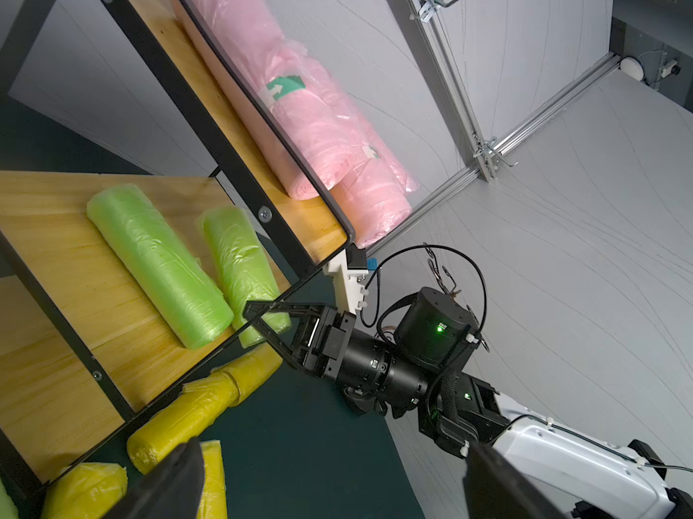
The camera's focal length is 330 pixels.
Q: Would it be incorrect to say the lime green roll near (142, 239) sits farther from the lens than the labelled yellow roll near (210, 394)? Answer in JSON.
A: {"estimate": "yes"}
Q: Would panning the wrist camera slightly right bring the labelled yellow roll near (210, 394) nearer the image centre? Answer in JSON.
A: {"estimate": "no"}
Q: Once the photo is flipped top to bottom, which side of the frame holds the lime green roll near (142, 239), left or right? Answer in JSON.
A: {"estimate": "left"}
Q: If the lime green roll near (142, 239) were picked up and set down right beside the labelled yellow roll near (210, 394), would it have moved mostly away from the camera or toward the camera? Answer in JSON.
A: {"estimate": "away from the camera"}
